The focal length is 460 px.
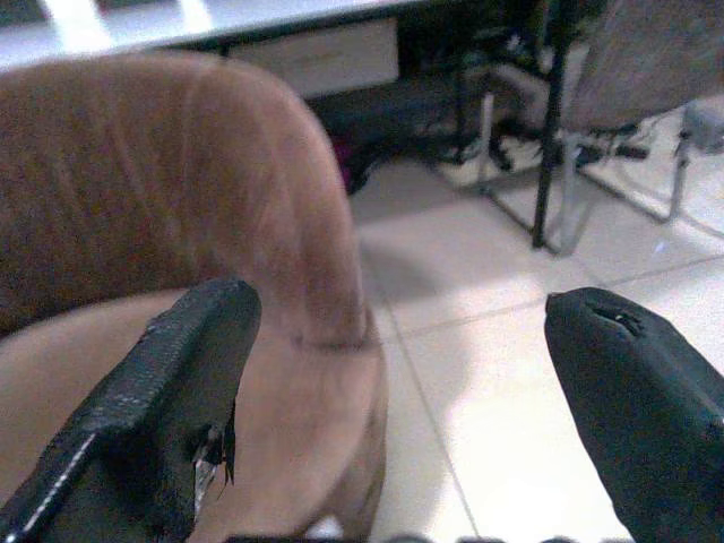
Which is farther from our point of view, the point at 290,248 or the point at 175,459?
the point at 290,248

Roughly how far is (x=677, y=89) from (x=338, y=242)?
3.105ft

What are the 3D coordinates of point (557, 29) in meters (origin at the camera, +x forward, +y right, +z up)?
(0.990, 0.413, 0.527)

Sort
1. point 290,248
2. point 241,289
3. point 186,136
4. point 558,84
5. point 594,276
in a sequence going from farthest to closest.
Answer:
1. point 594,276
2. point 558,84
3. point 186,136
4. point 290,248
5. point 241,289

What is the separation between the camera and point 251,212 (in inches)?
22.98

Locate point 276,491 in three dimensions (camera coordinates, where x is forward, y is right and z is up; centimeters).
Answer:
(48.5, -9.5, -23.1)

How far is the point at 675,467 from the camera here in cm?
6.4

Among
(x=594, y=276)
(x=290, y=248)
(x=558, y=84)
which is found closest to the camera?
(x=290, y=248)

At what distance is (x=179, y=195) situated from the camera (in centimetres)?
67.6

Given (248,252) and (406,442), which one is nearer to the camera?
(248,252)

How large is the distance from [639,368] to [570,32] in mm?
1108

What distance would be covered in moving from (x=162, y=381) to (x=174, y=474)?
0.047 ft

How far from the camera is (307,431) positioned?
53.7 centimetres

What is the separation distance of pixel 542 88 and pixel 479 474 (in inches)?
34.92

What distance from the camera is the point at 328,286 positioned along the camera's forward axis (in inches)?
22.10

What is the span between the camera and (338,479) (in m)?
0.512

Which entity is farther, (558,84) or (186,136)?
(558,84)

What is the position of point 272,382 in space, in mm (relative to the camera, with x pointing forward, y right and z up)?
(587, -120, -140)

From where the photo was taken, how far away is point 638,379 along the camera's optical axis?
70 millimetres

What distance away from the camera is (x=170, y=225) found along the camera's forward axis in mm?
698

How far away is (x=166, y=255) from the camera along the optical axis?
2.381 feet

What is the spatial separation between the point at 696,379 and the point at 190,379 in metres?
0.072

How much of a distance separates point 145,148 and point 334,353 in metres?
0.405
